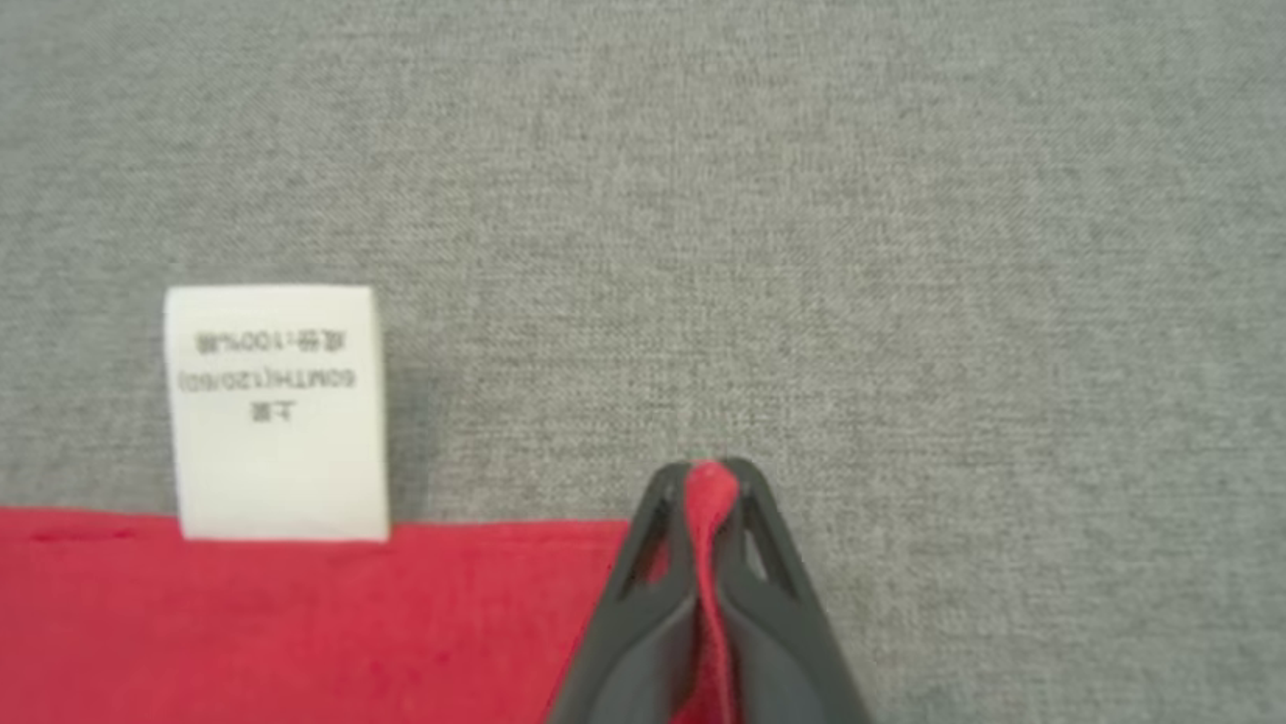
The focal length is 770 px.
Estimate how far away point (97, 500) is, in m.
0.11
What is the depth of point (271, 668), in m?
0.10
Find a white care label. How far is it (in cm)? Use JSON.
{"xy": [273, 344], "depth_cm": 9.7}
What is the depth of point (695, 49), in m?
0.14
